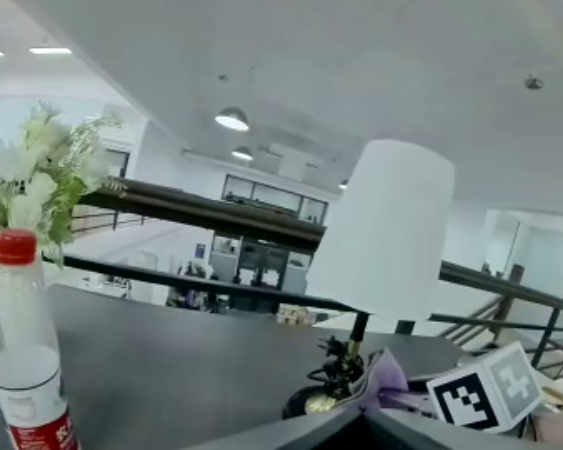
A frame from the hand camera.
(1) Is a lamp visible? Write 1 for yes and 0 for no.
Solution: 1
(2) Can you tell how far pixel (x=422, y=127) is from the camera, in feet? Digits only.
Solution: 13.1
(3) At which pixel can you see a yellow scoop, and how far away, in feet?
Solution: No yellow scoop in view
